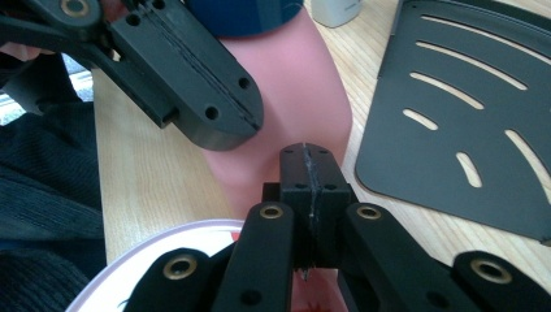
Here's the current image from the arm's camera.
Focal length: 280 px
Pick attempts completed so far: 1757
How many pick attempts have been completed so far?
1757 pick attempts
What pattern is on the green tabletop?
The tabletop is light wood, not green.
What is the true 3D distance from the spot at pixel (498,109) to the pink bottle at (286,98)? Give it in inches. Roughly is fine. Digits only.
7
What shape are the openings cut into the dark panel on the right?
Elongated slots with rounded ends
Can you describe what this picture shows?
Black gripper fingers are over a light wooden table with a pink bottle-like object, a dark slotted panel and part of a round, pale-rimmed item, while someone in dark jeans is at the left.
